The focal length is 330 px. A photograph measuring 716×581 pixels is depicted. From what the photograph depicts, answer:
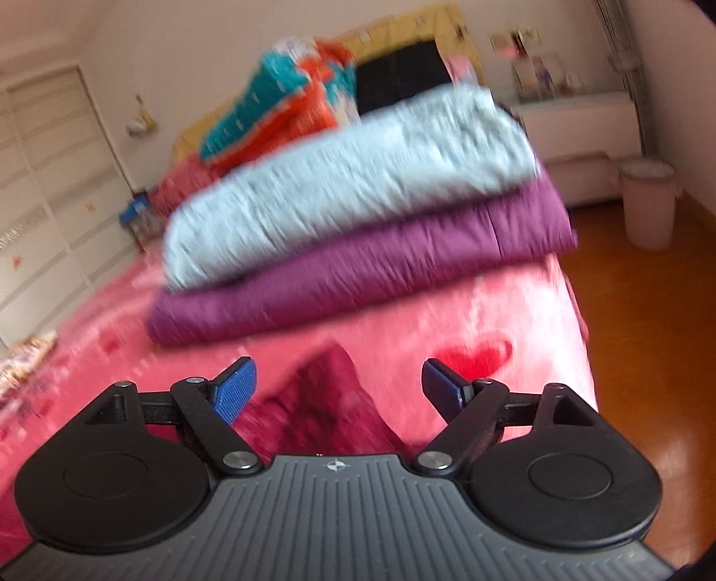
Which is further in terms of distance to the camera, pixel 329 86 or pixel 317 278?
pixel 329 86

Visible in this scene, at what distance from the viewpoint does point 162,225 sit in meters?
2.06

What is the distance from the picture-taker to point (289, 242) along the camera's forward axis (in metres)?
0.32

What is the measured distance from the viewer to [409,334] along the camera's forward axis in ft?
0.84

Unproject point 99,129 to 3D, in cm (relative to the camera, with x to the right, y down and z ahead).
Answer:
(-205.0, -132.4, 208.5)

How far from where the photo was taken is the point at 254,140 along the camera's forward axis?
1.14 m

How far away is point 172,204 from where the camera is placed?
1.56 metres

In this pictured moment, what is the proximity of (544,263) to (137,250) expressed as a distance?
285.7cm

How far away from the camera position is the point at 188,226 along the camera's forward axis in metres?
0.36

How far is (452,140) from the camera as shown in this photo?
27.7cm

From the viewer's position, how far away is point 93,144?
6.749ft

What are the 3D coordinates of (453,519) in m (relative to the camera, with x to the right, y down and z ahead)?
(0.019, 0.038, 0.042)

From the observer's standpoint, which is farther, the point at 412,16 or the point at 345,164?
the point at 412,16

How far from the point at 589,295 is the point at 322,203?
2.871 feet

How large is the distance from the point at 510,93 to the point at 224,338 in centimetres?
152.6

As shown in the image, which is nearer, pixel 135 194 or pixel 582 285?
pixel 582 285

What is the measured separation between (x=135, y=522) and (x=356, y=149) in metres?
0.33

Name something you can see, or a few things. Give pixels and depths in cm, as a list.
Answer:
- folded purple quilted coat [358,277]: 29.9 cm
- folded pale blue quilted coat [349,188]: 29.1 cm
